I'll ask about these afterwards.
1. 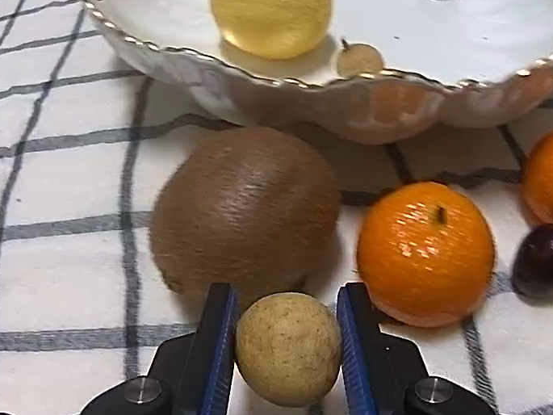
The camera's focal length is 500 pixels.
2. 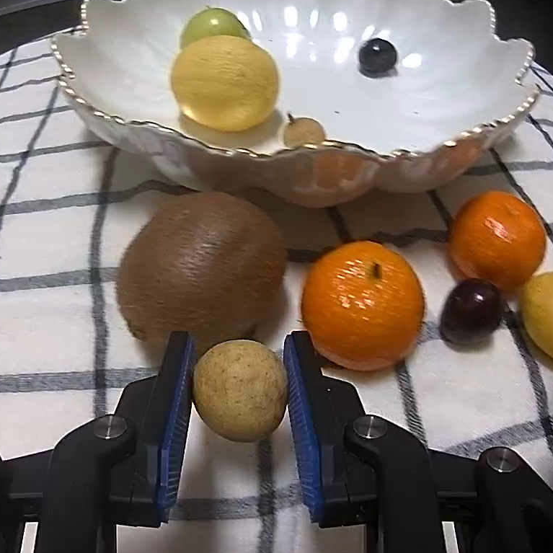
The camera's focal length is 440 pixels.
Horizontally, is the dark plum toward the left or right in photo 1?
Right.
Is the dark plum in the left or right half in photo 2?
Right.
